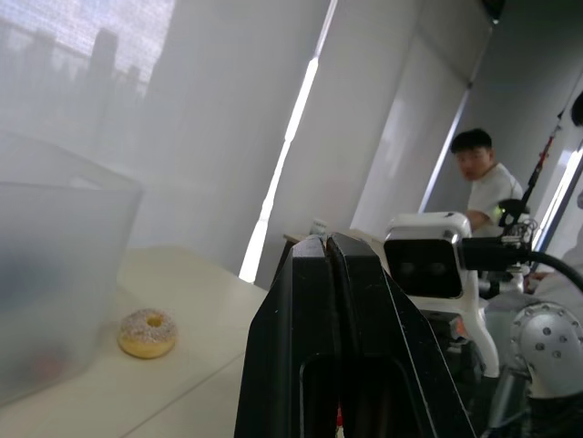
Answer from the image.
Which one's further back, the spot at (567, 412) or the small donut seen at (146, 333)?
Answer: The small donut seen at (146, 333)
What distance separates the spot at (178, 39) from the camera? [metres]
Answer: 0.875 metres
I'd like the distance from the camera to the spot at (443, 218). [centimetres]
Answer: 21.0 centimetres
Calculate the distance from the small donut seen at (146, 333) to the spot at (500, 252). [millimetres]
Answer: 427 millimetres
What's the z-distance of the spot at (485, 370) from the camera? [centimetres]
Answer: 21.8 centimetres
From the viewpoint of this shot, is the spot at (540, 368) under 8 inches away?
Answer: No
